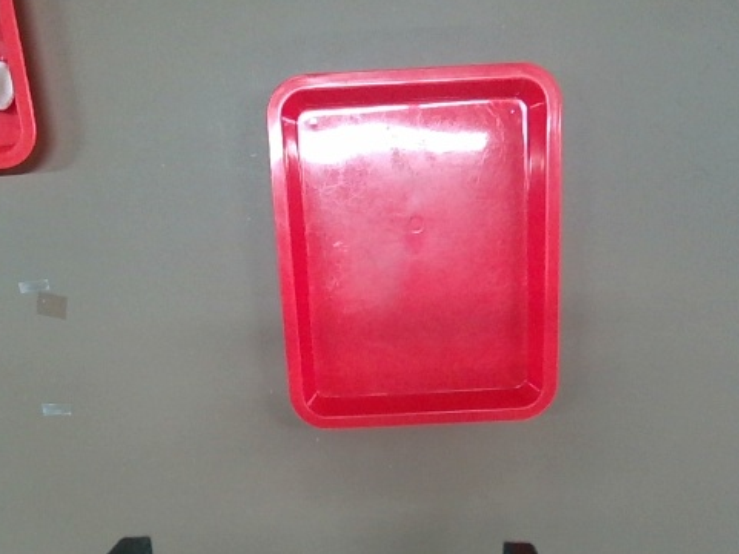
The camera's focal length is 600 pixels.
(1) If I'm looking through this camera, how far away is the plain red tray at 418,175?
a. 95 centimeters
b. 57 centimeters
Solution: b
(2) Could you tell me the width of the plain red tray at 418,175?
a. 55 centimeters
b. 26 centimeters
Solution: b
